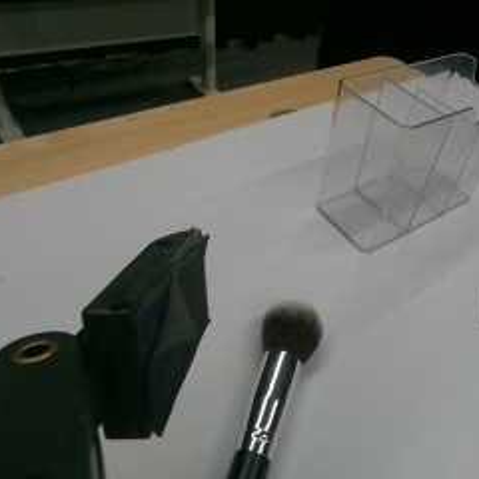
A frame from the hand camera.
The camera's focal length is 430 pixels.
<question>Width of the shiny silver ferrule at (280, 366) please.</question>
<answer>0.6 inches</answer>
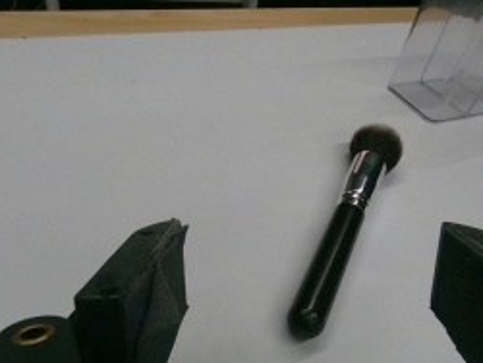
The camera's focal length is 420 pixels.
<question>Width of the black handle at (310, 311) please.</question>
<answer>0.6 inches</answer>
